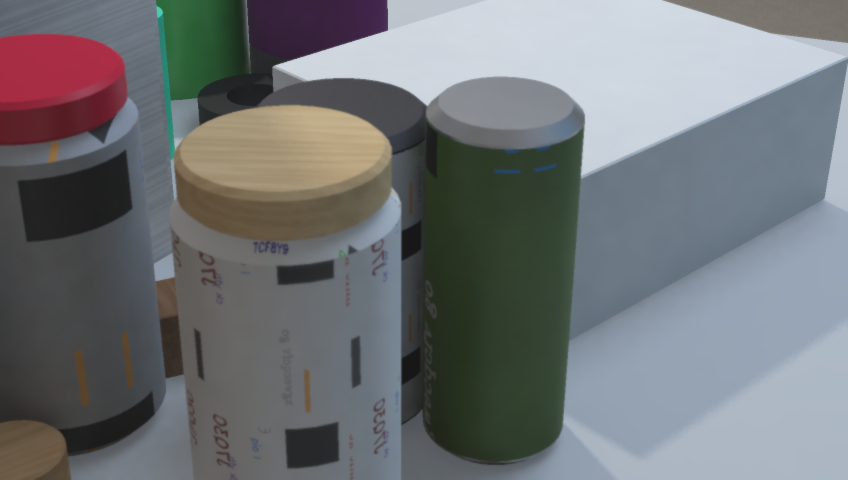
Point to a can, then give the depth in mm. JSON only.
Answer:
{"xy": [499, 265], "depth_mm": 445}

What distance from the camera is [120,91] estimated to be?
449 mm

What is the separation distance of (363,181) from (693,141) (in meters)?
0.249

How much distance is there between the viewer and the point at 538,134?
426 mm

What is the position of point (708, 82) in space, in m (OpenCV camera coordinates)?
(0.130, -0.072, 0.612)

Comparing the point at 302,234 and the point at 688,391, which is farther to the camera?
the point at 688,391

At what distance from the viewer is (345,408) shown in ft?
1.275

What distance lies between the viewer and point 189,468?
0.487 metres

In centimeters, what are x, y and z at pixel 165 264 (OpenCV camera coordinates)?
(-11.9, 1.1, 61.6)

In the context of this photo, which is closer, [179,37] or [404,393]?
[404,393]

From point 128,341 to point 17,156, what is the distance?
8.4 centimetres

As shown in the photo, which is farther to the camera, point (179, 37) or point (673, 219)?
point (179, 37)

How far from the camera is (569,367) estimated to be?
546 mm

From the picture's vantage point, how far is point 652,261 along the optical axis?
1.919 feet

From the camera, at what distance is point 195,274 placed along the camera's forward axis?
37.2cm

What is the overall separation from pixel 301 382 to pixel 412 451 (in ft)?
0.419

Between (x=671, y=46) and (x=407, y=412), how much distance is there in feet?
0.826

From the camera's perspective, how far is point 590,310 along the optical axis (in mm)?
564
